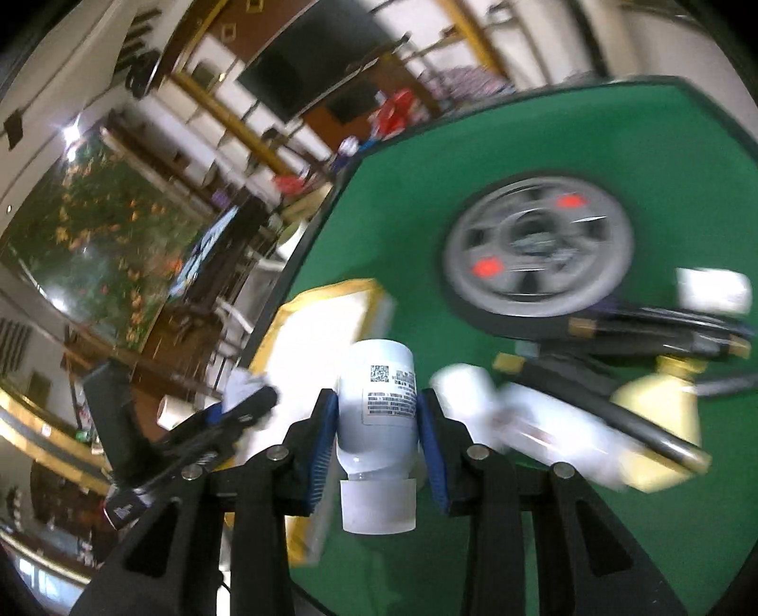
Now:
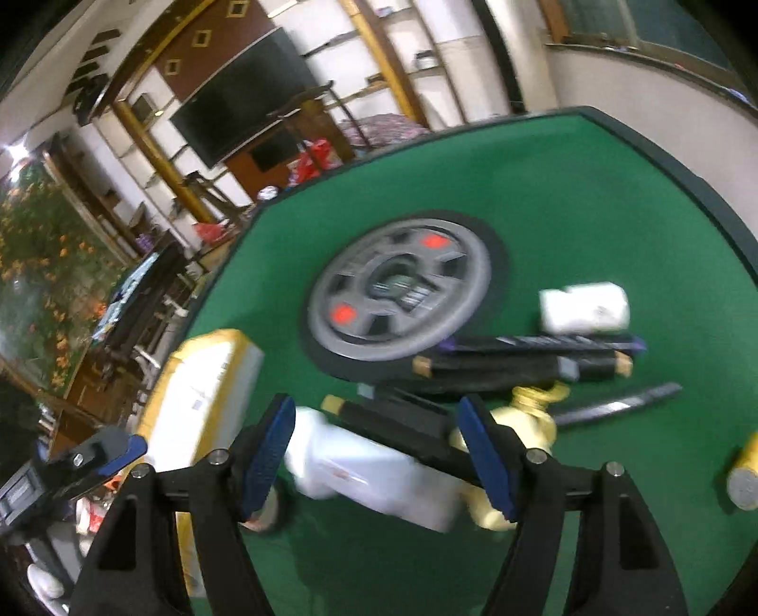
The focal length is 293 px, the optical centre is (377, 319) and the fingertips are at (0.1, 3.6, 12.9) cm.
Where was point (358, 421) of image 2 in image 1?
[541, 380]
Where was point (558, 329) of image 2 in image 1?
[701, 308]
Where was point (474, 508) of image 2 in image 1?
[629, 467]
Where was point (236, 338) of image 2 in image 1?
[371, 287]
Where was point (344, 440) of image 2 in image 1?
[532, 399]
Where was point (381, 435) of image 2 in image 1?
[566, 395]
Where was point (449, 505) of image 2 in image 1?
[621, 461]
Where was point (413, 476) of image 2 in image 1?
[599, 433]
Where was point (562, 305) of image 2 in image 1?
[702, 284]
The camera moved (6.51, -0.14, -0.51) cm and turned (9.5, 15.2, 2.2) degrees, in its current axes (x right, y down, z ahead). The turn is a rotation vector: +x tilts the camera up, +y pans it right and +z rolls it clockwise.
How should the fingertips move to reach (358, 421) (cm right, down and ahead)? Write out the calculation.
Same point in image 1: (541, 380)
Lens distortion: too large to triangulate
Depth by eye ≈ 16.3 cm
Right of the camera ≈ -1.1 cm
Down from the camera ≈ 5.9 cm
Offset = (right, down, depth) − fingertips = (-1.1, 5.9, 16.3) − (0.1, 3.6, 12.9) = (-1.2, 2.3, 3.4) cm
Between the fingers? no
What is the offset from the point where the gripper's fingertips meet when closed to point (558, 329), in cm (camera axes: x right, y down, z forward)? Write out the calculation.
Same point in image 1: (701, 308)
Lens distortion: too large to triangulate
Depth by eye ≈ 16.4 cm
Right of the camera ≈ 11.8 cm
Down from the camera ≈ 0.7 cm
Offset = (right, down, depth) − fingertips = (11.8, 0.7, 16.4) − (0.1, 3.6, 12.9) = (11.7, -2.9, 3.5) cm
Between the fingers? no
